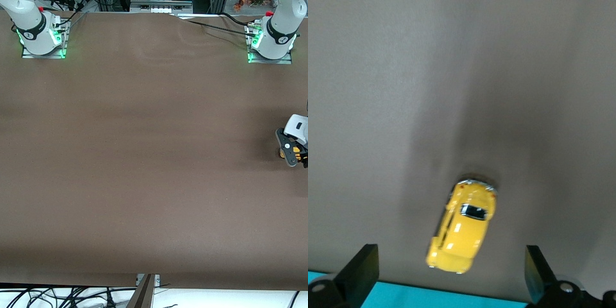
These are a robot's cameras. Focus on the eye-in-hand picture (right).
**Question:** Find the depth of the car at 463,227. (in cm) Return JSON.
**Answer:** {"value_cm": 22.9}

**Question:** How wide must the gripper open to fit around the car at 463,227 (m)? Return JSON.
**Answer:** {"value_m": 0.045}

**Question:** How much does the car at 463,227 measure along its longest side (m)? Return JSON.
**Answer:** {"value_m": 0.097}

